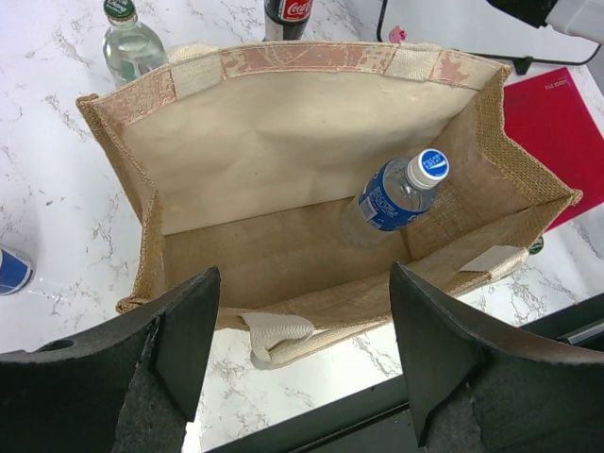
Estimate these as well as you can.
Pixel (x=320, y=424) lies at roughly 437 mm from the camera.
The photo places the canvas bag near (x=283, y=142) at a depth of 382 mm.
The nearer to the camera, of pixel (x=202, y=276) and pixel (x=300, y=332), is pixel (x=202, y=276).
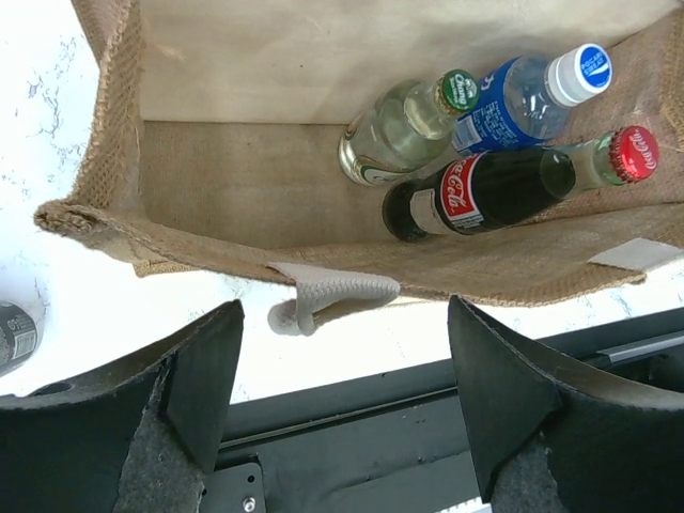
Pixel (x=414, y=227) lies at roughly 377 mm from the camera.
The photo places pixel (x=506, y=42) at a depth of 281 mm.
The nearer to the camera, of the dark cola bottle near (x=502, y=187) and pixel (x=241, y=120), is the dark cola bottle near (x=502, y=187).
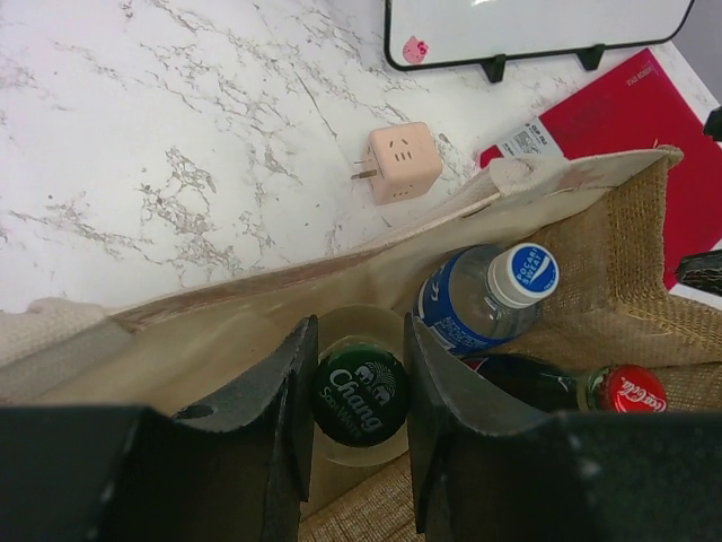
The pink plug cube near (x=397, y=162) lies at roughly 399 mm from the camera.
The photo places pixel (x=426, y=416) at a depth of 74 mm.
The nearer to the camera, of the Coca-Cola bottle near (x=615, y=390) and the Pocari Sweat bottle near (x=491, y=296), is the Coca-Cola bottle.
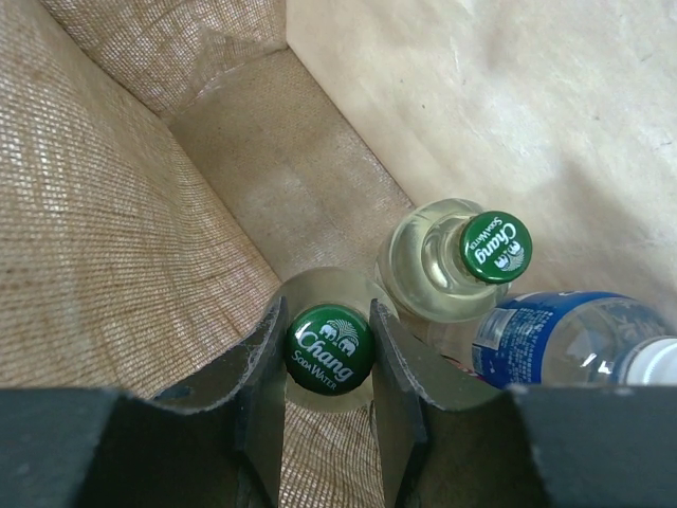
Pixel (x=16, y=36) lies at roughly 133 mm from the camera.
The photo places the tan-brown rectangular canvas bag near (x=106, y=212) at a depth of 153 mm.
The nearer to the camera, of the matching bottle near (x=465, y=265) and pixel (x=15, y=305), is pixel (x=15, y=305).
